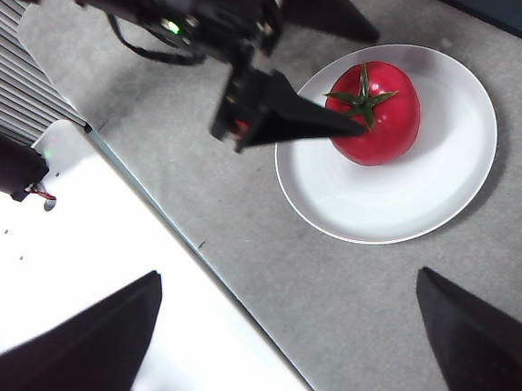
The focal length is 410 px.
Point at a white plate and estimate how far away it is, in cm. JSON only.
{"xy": [394, 202], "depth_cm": 34.2}
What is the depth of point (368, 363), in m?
0.311
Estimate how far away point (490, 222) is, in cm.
31.2
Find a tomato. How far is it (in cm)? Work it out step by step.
Location: (374, 93)
Endpoints: (364, 62), (383, 162)
Size in pixels = √((383 - 364)² + (162 - 62)²) = 102 px
Real size ≈ 7.9 cm
Depth = focal length × real size / size in pixels = 410 × 7.9 / 102 = 31.8 cm
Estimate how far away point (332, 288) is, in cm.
34.0
